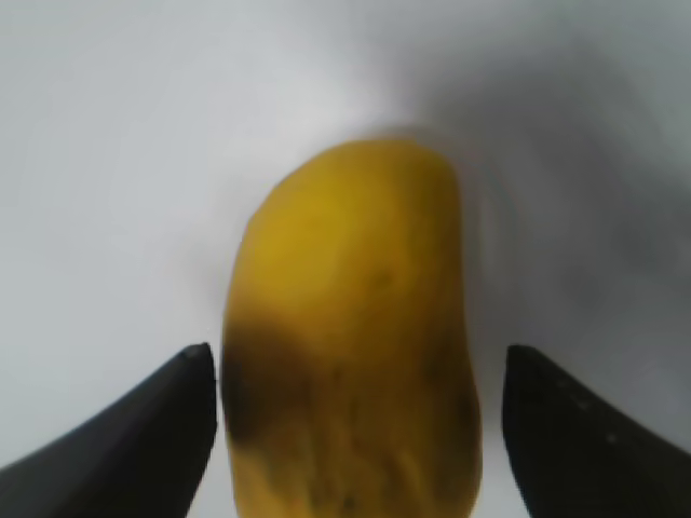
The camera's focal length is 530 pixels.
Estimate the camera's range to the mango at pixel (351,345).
10.8 cm

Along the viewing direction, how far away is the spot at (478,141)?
14.7 cm

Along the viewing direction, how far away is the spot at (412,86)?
14.3 cm

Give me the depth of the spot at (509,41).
13.8 cm

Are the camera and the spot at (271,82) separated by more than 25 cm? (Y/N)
N

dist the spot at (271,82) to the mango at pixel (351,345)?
7.9 cm

